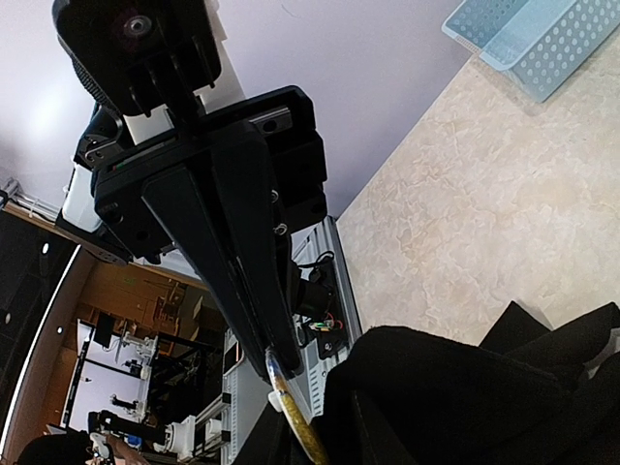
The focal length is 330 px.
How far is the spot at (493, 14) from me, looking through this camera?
395 mm.
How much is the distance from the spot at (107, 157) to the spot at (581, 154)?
436 mm.
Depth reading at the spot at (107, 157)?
199 mm.
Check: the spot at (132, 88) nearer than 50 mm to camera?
No.
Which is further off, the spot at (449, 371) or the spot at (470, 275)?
The spot at (470, 275).
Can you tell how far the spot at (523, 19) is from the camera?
372 mm.
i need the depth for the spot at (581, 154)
262 mm.
